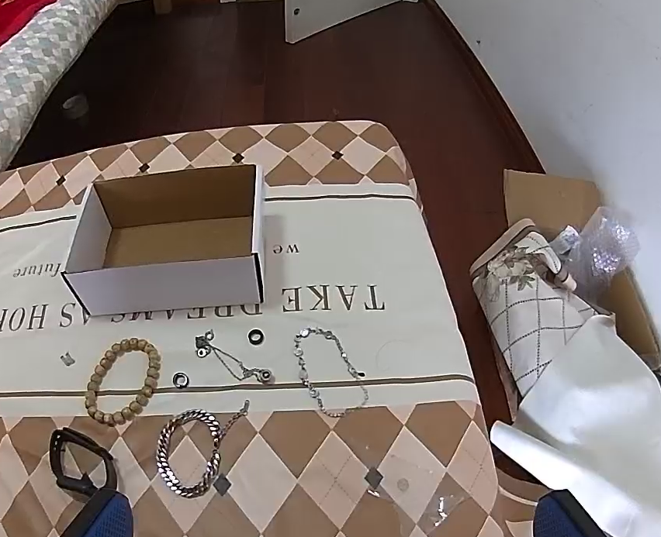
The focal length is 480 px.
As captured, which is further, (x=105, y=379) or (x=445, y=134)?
(x=445, y=134)

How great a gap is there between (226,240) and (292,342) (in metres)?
0.140

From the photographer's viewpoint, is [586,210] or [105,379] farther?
[586,210]

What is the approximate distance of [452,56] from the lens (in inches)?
68.41

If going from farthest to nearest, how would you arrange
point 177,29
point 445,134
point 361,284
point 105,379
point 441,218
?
point 177,29, point 445,134, point 441,218, point 361,284, point 105,379

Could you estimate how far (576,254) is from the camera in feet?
2.869

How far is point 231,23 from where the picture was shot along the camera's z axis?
1867 millimetres

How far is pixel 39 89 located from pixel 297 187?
2.194 feet

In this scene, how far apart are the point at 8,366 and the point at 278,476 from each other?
29.7 centimetres

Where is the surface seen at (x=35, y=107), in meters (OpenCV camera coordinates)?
(-0.574, -0.348, 0.783)

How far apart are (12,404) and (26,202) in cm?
29.2

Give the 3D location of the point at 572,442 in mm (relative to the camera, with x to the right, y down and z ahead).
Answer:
(371, 251, 626)

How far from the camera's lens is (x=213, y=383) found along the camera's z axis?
15.59 inches

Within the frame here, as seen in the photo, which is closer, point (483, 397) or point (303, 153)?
point (303, 153)

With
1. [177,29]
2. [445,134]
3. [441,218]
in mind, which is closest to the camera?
[441,218]

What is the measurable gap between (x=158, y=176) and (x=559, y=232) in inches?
29.39

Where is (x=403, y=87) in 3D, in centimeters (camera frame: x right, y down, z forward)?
(24.4, -62.5, 154.5)

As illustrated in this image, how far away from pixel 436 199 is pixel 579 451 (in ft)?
2.458

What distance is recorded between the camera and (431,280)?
47.5 centimetres

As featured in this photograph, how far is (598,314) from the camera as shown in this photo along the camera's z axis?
0.800m

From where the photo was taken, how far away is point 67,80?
1611mm

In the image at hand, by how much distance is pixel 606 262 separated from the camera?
83.2 centimetres

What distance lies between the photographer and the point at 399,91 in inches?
60.07
